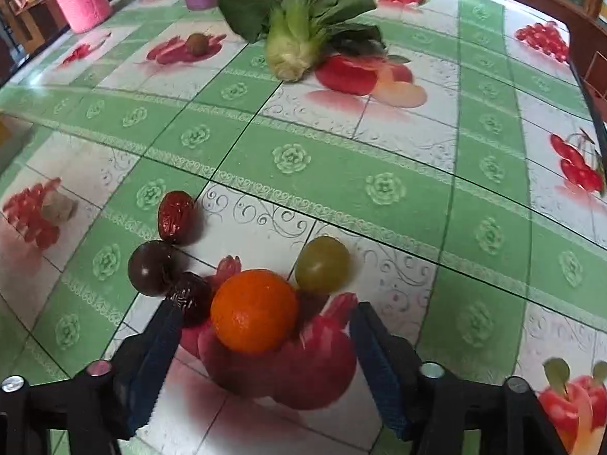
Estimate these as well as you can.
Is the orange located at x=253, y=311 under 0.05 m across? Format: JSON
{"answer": true}
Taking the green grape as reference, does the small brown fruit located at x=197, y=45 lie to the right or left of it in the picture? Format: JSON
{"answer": "left"}
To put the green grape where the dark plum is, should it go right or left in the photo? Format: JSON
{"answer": "left"}
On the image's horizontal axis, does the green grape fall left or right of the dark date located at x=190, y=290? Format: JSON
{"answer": "right"}
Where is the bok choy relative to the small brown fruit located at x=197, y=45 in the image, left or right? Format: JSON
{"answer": "right"}
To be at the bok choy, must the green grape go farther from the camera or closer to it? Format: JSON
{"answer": "farther"}
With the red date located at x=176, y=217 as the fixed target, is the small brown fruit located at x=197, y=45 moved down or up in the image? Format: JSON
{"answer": "down"}
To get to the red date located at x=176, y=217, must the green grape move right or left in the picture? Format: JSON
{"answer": "left"}
